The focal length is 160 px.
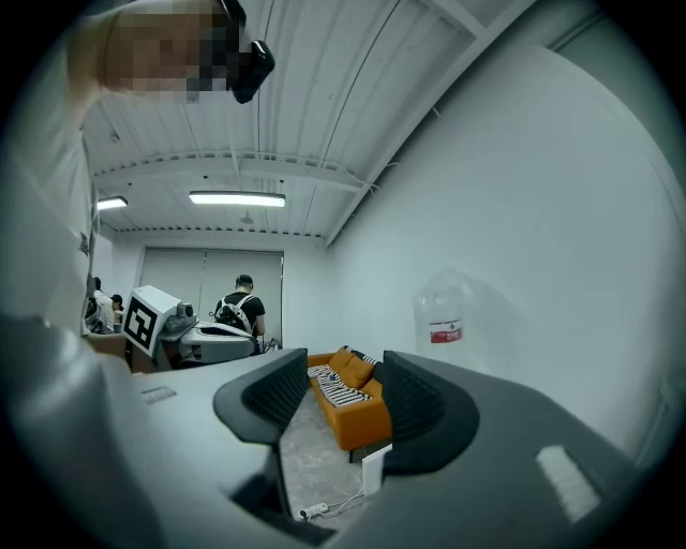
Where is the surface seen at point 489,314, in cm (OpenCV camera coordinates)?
(77.1, 23.9, 68.7)

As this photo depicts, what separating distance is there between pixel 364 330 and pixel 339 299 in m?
1.03

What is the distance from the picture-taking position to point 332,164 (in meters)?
1.68

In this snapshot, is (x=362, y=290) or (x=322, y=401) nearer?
(x=322, y=401)

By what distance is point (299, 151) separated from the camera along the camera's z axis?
4.819 feet

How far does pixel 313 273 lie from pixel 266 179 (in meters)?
2.01

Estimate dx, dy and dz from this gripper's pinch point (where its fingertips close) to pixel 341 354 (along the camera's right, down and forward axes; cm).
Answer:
(-6.3, 122.2, 218.4)

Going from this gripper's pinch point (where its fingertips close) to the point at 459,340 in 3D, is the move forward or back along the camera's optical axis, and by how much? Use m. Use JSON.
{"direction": "forward", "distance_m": 0.546}

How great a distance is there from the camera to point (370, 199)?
2.02 metres

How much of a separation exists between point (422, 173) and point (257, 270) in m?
3.29

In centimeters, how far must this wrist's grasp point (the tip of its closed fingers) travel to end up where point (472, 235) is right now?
107.0

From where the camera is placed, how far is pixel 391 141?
1248 mm

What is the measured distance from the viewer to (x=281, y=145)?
1350mm

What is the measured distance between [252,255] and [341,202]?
2.21m

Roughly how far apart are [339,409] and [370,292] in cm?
128.1

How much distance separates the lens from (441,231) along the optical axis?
3.404 feet

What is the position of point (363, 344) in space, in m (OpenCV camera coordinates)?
(0.233, 0.973, 1.998)

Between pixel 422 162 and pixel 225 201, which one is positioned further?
pixel 225 201

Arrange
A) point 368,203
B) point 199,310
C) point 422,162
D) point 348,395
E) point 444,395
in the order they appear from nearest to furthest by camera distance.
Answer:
point 444,395 < point 422,162 < point 348,395 < point 368,203 < point 199,310

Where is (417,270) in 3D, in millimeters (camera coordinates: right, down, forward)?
(583, 3, 1256)

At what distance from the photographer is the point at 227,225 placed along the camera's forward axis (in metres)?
2.68

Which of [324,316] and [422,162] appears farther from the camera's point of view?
[324,316]

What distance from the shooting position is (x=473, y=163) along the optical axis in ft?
2.46

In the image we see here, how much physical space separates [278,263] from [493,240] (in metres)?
3.47

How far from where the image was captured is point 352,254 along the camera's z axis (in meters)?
2.51

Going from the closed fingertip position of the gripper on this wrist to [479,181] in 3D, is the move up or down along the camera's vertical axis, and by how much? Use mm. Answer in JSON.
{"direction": "up", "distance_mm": 583}

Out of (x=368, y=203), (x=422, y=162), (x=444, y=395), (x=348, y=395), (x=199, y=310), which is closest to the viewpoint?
(x=444, y=395)
